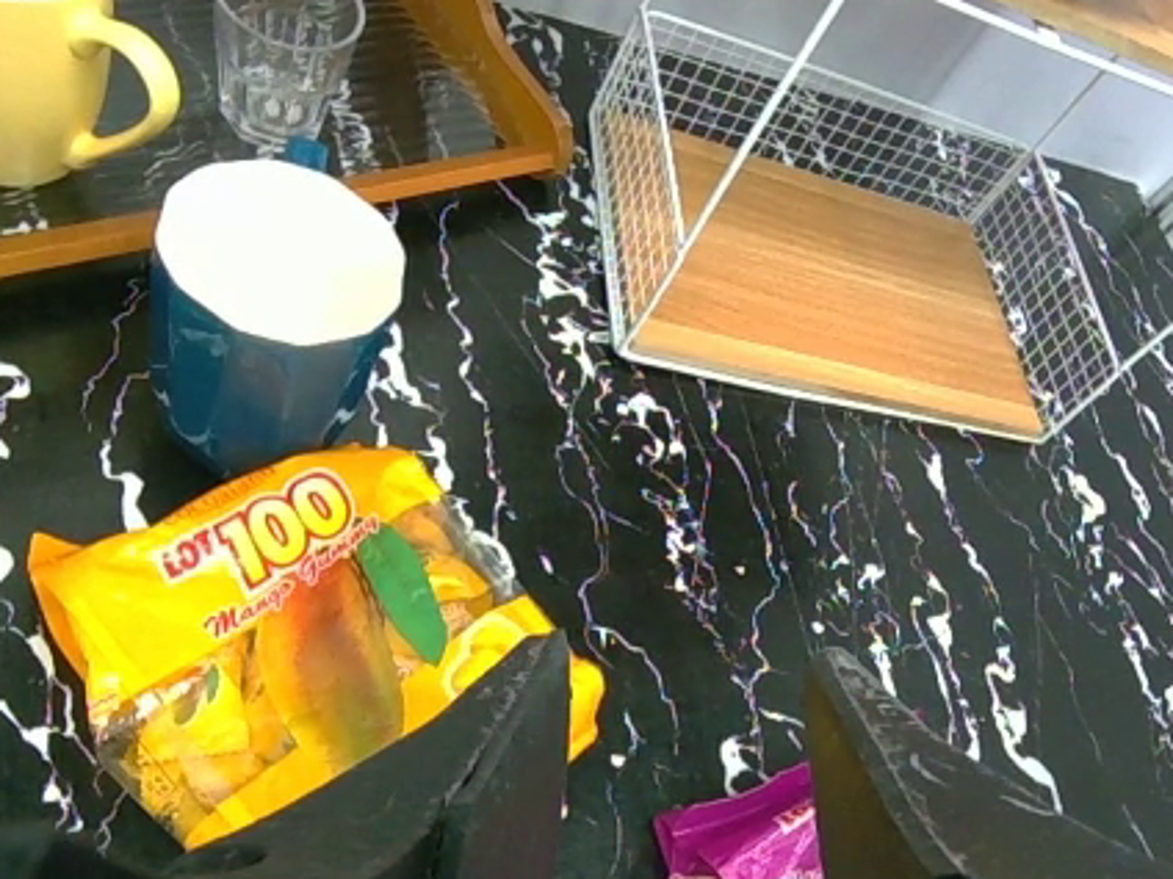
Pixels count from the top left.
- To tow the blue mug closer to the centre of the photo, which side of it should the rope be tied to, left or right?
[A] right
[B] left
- [A] right
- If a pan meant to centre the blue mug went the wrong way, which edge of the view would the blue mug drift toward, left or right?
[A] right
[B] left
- [B] left
